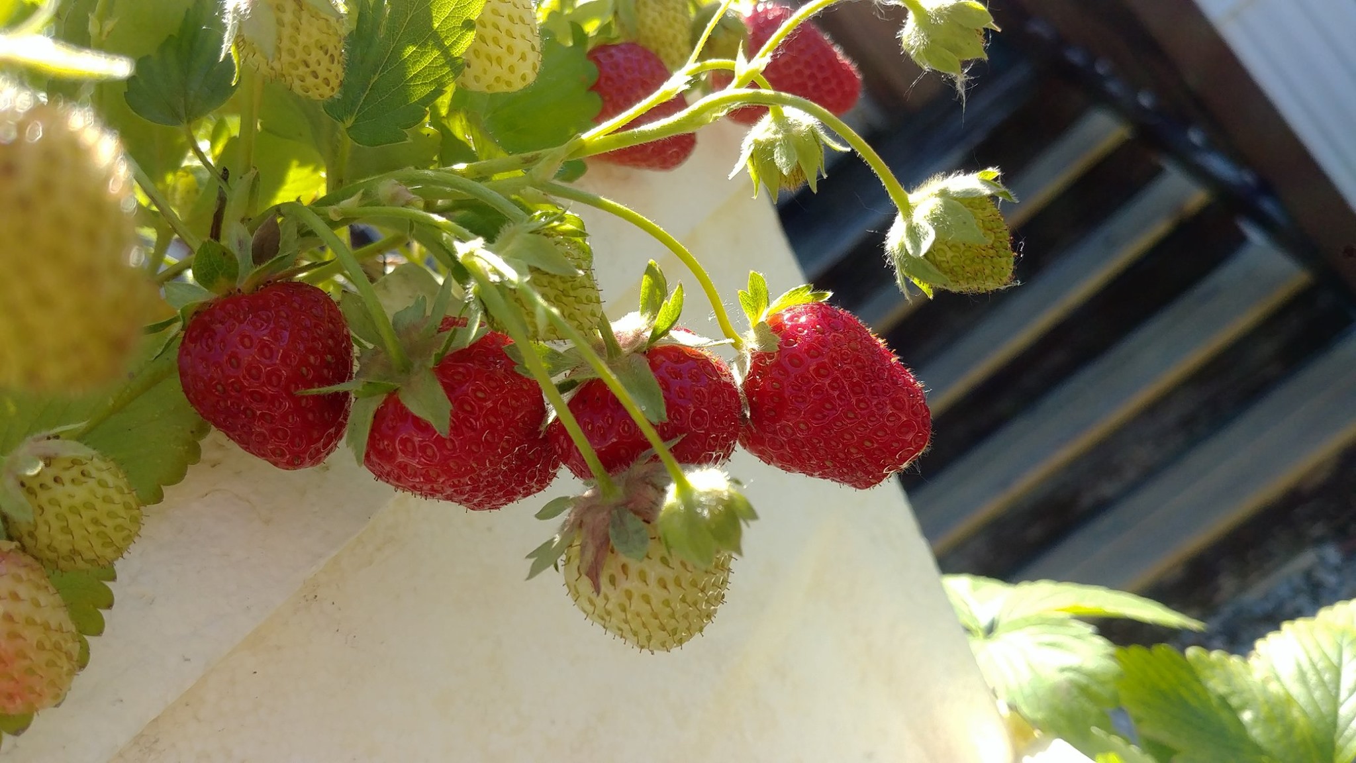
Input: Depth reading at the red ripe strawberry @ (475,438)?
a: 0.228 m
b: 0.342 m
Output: a: 0.228 m
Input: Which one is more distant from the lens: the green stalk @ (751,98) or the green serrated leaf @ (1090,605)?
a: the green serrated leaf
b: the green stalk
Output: a: the green serrated leaf
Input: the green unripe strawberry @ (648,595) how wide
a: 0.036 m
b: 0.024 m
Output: b: 0.024 m
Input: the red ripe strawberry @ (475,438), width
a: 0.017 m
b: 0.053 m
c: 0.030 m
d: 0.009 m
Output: c: 0.030 m
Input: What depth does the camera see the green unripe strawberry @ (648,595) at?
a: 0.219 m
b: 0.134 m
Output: a: 0.219 m
